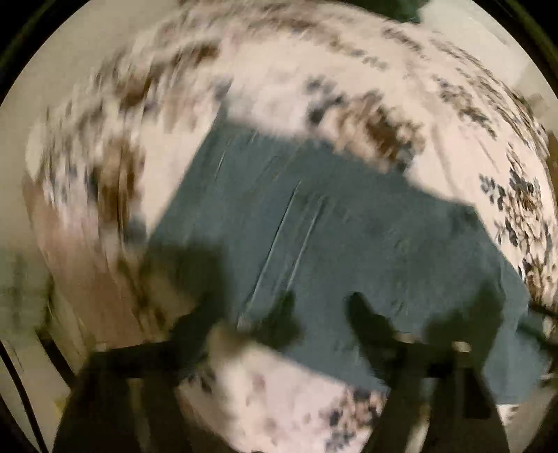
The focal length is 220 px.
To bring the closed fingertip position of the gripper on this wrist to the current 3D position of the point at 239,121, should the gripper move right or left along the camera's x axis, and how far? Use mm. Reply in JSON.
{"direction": "left", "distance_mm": 57}

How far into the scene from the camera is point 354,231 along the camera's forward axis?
224mm

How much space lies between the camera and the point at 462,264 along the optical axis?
20.2cm

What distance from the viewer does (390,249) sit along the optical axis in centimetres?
21.7

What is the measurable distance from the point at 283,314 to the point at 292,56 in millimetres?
439

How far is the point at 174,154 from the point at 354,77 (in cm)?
33.0

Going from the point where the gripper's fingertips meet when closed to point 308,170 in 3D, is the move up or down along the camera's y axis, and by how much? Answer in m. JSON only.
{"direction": "up", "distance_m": 0.112}

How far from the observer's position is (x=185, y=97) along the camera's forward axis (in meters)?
0.28

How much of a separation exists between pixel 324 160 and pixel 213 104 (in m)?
0.19

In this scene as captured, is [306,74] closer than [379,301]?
No

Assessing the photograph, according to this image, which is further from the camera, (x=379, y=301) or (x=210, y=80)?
(x=210, y=80)

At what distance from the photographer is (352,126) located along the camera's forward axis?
262 mm

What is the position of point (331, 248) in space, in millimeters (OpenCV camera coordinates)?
(54, 13, 221)

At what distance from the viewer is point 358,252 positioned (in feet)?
0.72

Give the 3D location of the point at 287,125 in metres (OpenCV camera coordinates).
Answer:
(0.010, -0.149, 0.260)

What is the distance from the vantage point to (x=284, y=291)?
21.3cm

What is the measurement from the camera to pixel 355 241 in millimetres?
222

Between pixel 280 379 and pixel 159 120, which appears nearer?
pixel 280 379

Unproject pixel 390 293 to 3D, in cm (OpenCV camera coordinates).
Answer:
(11.9, 6.1, 20.4)

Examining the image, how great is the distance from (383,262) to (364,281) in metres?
0.03

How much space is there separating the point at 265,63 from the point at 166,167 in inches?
10.37

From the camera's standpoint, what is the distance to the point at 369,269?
0.703 feet

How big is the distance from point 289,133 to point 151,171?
0.20 m

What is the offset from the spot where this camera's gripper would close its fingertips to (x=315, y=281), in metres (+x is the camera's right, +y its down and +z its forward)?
(0.036, 0.011, 0.084)

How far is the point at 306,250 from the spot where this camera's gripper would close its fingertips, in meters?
0.10
